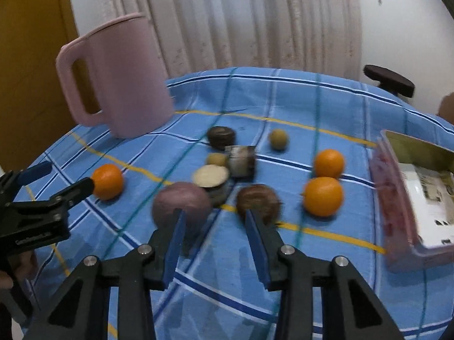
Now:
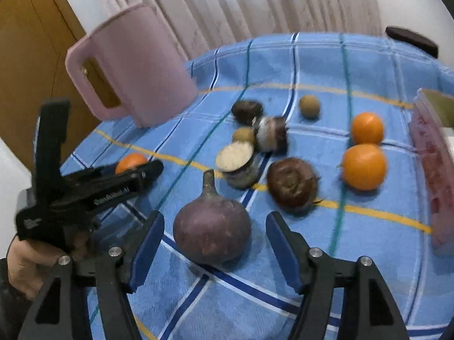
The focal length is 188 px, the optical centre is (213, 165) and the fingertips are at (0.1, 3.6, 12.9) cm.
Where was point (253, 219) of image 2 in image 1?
[221, 235]
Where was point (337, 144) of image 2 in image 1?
[300, 175]
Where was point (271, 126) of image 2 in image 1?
[244, 153]
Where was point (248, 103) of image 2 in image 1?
[224, 129]
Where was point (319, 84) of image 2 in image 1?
[290, 119]
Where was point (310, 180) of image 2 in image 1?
[274, 204]
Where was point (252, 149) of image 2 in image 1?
[227, 171]
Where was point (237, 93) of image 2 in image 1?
[213, 118]
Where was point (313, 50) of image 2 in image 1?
[290, 87]
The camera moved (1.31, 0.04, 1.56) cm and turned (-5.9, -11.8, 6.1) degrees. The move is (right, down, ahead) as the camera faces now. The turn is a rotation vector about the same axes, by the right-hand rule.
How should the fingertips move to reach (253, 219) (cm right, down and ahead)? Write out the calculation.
Same point in image 1: (221, 235)
Lens distortion: too large to triangulate
Depth: about 13.9 cm
Right of the camera: about 3.1 cm
Down from the camera: about 4.2 cm
From the fingertips = (right, down, depth) - fingertips = (3.1, 4.2, 13.9) - (0.1, 3.6, 12.9) = (3.0, 0.6, 1.0) cm
Between the fingers? maybe
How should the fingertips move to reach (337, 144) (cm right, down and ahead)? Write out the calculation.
Same point in image 1: (300, 175)
Lens distortion: too large to triangulate
Depth: about 15.0 cm
Right of the camera: about 11.7 cm
Down from the camera: about -2.0 cm
From the fingertips = (right, down, depth) - fingertips = (11.7, -2.0, 15.0) - (0.1, 3.6, 12.9) = (11.6, -5.6, 2.1) cm
Between the fingers? no
